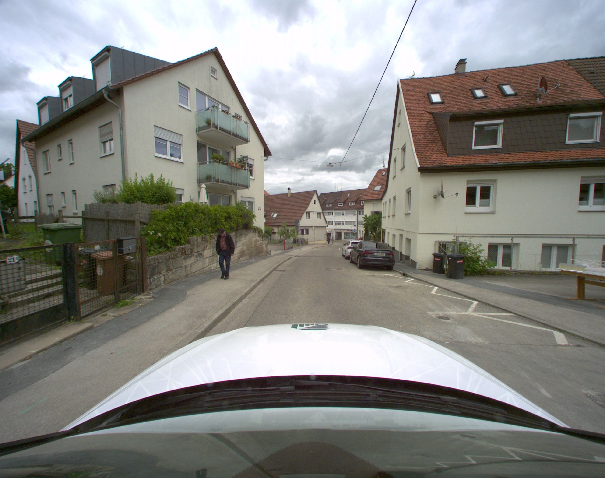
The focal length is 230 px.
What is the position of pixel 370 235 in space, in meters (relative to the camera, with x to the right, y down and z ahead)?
(9.84, -0.32, 34.81)

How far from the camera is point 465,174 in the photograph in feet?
34.1

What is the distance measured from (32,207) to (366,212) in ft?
128

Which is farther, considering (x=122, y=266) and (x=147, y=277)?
(x=147, y=277)

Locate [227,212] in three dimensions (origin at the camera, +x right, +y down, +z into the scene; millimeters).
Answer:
(-3653, -1144, 10491)

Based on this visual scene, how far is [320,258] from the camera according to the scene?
677 inches

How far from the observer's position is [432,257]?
10.9m

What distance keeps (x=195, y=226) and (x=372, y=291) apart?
6.26 metres

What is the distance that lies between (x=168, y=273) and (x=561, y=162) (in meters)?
15.1

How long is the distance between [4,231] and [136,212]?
409 inches

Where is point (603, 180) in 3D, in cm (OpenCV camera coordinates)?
(1248, -238, 952)

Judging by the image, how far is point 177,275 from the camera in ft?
22.2

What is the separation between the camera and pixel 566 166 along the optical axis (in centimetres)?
952

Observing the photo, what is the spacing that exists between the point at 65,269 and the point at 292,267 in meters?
9.02

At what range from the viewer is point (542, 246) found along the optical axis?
33.4 feet

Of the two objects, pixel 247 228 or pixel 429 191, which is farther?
pixel 247 228

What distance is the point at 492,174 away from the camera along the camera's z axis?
1015 cm

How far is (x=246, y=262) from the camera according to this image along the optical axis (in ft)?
41.9

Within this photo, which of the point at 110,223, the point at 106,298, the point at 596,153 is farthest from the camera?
the point at 596,153

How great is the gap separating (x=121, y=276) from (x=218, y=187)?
9432mm

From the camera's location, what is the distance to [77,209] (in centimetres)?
1331

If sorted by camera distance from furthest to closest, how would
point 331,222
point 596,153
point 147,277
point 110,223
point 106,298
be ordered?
point 331,222
point 596,153
point 110,223
point 147,277
point 106,298

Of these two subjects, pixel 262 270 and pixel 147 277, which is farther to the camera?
pixel 262 270
